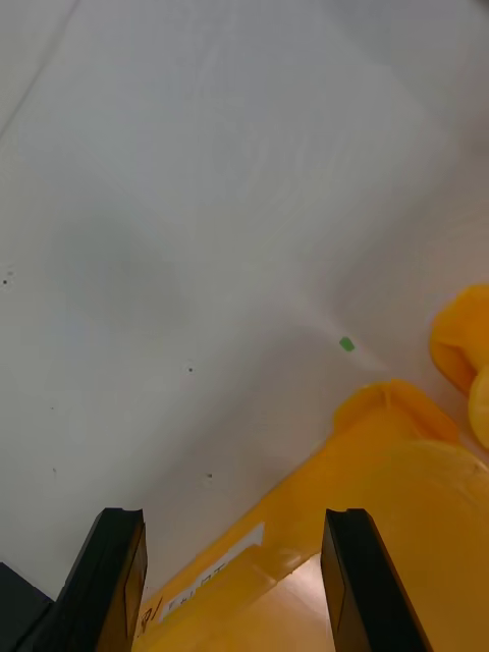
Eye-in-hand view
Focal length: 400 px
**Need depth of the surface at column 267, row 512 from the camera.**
212 millimeters

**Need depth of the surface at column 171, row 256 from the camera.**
196 millimeters

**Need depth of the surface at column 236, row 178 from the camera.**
181 millimeters

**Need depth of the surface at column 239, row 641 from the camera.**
270 millimeters

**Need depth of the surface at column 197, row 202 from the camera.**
186 millimeters

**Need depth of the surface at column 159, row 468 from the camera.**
232 millimeters

